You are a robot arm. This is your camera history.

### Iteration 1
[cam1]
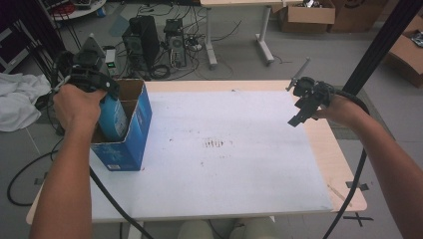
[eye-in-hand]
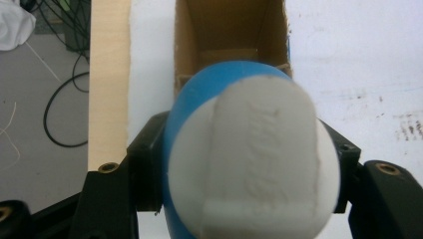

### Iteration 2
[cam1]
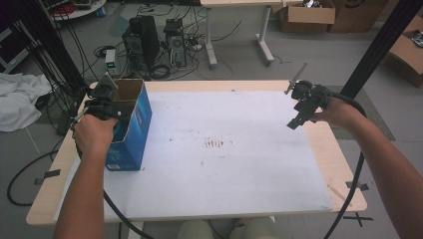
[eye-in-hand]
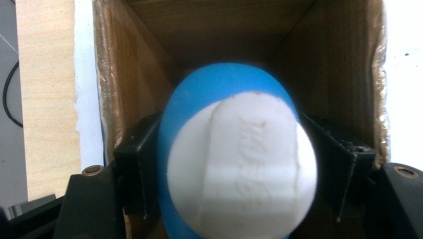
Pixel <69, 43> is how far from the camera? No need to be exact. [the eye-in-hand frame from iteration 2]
~264 millimetres
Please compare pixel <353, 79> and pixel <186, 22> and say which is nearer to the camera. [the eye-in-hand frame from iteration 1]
pixel <186, 22>
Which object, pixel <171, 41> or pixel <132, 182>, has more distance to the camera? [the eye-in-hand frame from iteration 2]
pixel <171, 41>
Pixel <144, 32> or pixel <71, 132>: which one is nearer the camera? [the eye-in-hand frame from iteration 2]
pixel <144, 32>
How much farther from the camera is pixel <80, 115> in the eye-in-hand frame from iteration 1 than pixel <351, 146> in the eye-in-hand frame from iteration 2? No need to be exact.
1005 millimetres
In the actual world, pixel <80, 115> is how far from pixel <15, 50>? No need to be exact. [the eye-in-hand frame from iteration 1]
~535 millimetres
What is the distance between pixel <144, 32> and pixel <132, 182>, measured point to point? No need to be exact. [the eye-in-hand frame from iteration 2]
~82 millimetres
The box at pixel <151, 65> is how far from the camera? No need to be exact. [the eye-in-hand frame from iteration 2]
~124 millimetres
